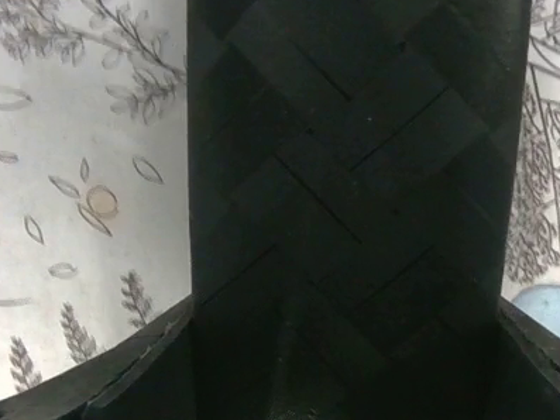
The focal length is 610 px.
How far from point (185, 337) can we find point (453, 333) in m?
0.051

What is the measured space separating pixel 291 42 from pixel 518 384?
0.070 meters

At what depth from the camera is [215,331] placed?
0.117 m

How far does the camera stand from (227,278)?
114 millimetres

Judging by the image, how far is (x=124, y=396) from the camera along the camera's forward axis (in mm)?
89

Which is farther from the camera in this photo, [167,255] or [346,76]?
[167,255]

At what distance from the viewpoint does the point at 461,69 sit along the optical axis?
0.099 metres

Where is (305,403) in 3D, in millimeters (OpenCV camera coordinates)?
(5, 37, 115)

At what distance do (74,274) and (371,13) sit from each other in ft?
0.332

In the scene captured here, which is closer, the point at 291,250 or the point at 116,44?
the point at 291,250

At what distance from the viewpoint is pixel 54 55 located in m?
0.145

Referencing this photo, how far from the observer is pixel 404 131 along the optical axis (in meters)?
0.102

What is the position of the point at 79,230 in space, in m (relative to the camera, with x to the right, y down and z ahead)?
(-0.048, 0.005, 0.155)

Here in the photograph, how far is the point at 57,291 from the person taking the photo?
0.526 feet

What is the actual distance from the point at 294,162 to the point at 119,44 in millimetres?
61

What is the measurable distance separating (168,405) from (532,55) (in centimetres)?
10.4

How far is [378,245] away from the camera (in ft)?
0.348

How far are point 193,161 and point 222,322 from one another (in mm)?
30

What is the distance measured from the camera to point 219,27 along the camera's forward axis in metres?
0.105

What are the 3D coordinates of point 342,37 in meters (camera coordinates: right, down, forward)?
(0.010, -0.028, 0.100)

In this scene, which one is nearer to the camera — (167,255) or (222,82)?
(222,82)
